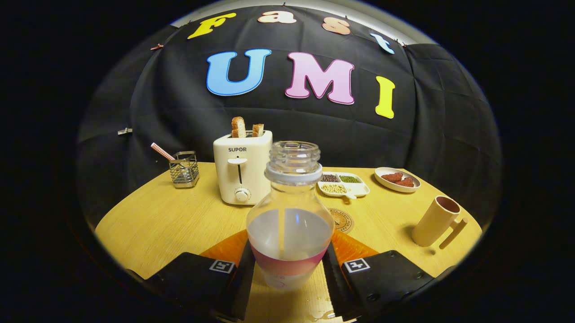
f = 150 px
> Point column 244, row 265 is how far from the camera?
73mm
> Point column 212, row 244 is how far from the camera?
189mm
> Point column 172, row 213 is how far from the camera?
240mm
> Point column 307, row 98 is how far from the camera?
584mm
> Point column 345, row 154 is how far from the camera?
719mm
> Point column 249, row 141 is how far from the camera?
264mm
